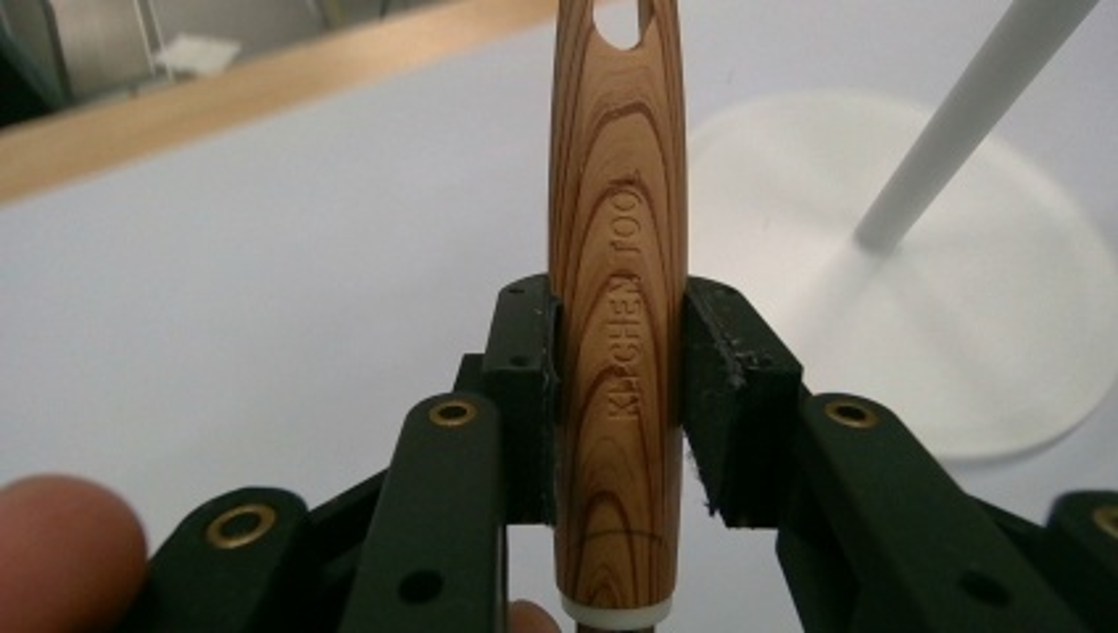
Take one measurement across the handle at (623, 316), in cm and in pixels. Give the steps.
Actual size ≈ 1.8 cm
Edge pixels: (562, 316), (681, 316)
Size in pixels = 681 − 562 = 119 px
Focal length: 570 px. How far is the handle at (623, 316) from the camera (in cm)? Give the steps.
Distance = focal length × actual size / size in pixels = 570 × 1.8 / 119 = 8.6 cm
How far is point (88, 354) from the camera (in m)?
0.25
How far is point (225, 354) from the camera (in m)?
0.25
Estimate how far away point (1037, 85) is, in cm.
34.0
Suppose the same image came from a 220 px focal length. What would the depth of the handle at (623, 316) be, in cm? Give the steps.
Distance = focal length × actual size / size in pixels = 220 × 1.8 / 119 = 3.3 cm
